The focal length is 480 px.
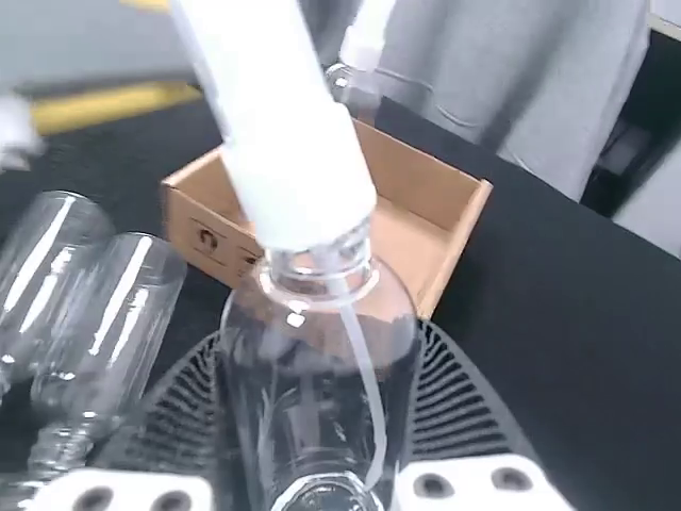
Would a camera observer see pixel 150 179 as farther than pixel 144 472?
Yes

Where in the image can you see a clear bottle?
[314,363]

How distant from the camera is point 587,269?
37.0cm

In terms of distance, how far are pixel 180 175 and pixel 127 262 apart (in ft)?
0.190

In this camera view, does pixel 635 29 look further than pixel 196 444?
Yes

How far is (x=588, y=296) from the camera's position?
1.144 feet

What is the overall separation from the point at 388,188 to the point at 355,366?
0.284 metres

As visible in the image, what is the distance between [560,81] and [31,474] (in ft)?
1.867

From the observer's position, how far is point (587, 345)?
31.4 centimetres

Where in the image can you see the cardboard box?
(452,218)

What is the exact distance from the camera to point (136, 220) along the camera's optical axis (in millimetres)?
305

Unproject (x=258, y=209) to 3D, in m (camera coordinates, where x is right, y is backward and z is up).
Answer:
(-0.013, -0.085, 0.007)

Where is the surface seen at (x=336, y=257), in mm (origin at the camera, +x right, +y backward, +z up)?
(1, -92, -1)

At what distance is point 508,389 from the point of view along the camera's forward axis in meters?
0.276

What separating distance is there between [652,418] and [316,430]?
0.273m

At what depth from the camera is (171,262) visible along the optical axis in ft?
0.829

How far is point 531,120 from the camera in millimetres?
565

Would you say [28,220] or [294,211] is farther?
[28,220]

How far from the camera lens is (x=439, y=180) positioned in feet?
1.137
